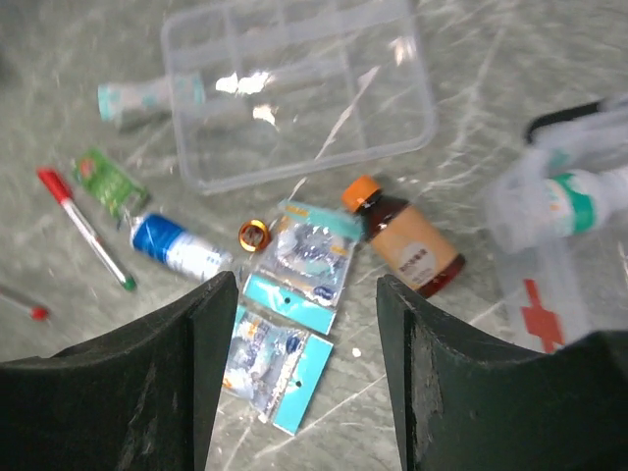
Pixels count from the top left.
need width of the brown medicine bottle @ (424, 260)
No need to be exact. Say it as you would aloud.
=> four centimetres
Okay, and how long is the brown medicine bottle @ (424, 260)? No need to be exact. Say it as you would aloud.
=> ten centimetres
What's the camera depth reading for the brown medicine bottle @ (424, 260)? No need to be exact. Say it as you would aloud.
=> twenty-seven centimetres
